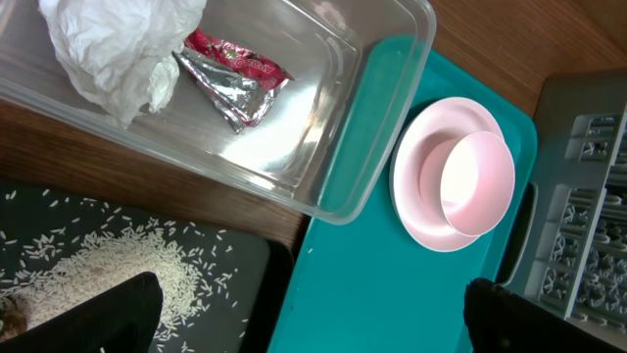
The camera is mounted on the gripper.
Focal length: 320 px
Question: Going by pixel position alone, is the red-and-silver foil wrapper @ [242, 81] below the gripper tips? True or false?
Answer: False.

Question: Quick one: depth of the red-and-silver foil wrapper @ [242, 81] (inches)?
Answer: 10.5

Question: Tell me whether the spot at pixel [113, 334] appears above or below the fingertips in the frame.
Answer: Below.

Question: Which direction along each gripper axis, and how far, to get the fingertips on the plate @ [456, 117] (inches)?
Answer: right by 6.8 / down by 1.2 / forward by 12.1

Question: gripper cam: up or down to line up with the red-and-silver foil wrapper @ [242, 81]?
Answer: up

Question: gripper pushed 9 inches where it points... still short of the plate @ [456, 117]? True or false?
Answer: True.

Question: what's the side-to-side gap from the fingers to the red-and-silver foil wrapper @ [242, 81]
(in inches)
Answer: left by 2.4

